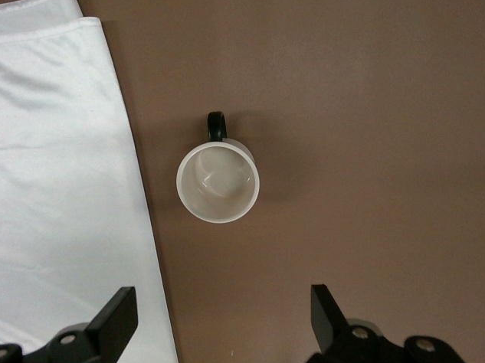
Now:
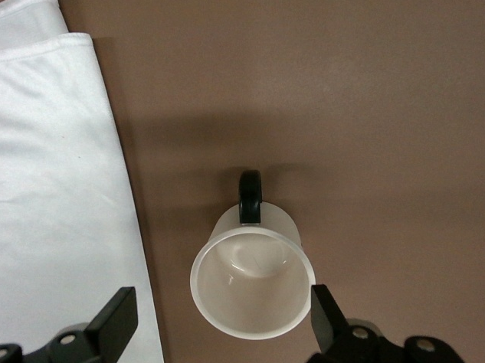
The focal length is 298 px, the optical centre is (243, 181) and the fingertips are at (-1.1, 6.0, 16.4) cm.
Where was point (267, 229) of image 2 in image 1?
[227, 143]
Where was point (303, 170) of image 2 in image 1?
[255, 115]
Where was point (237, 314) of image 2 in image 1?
[208, 210]
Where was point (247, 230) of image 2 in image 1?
[213, 144]
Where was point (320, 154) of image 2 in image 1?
[267, 103]
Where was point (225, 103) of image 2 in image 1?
[198, 67]
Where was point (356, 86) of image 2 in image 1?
[289, 53]
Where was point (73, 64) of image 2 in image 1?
[89, 40]
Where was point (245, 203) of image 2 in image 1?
[212, 131]
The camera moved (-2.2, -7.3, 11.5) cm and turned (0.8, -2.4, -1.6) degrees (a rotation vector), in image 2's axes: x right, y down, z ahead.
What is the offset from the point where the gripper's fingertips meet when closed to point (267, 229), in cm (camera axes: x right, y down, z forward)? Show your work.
Match in image 1: (227, 143)
Lens distortion: small
Corrected for the turn = (227, 143) rotated by (-0.8, 2.4, 1.6) degrees = (241, 147)
Shift in y = 147 - 229 = -82 px
Pixels from centre = 147 - 181 = -34 px
Depth = (focal length * move down - pixels from centre * move ahead) / shift = (298 * (-7.3) - (-34) * 11.5) / (-82) = (-2175.4 - (-391)) / (-82) = -1784.4 / (-82) = 21.8 cm
Right of the camera = (x - centre x) * depth / focal length = (267 - 243) * 21.8 / 298 = 1.8 cm
Down from the camera = (y - centre y) * depth / focal length = (229 - 181) * 21.8 / 298 = 3.5 cm
From the fingertips = (right, down, depth) - fingertips = (1.8, 3.5, 21.8) - (-1.1, 6.0, 16.4) = (2.9, -2.5, 5.4) cm
Between the fingers? no
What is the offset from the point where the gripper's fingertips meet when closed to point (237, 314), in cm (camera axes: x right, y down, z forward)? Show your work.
Match in image 1: (208, 210)
Lens distortion: small
Corrected for the turn = (208, 210) rotated by (-0.8, 2.4, 1.6) degrees = (220, 213)
Shift in y = 213 - 314 = -101 px
Pixels from centre = 213 - 181 = 32 px
Depth = (focal length * move down - pixels from centre * move ahead) / shift = (298 * (-7.3) - 32 * 11.5) / (-101) = (-2175.4 - 368) / (-101) = -2543.4 / (-101) = 25.2 cm
Right of the camera = (x - centre x) * depth / focal length = (237 - 243) * 25.2 / 298 = -0.5 cm
Down from the camera = (y - centre y) * depth / focal length = (314 - 181) * 25.2 / 298 = 11.2 cm
From the fingertips = (right, down, depth) - fingertips = (-0.5, 11.2, 25.2) - (-1.1, 6.0, 16.4) = (0.6, 5.2, 8.8) cm
Between the fingers? no
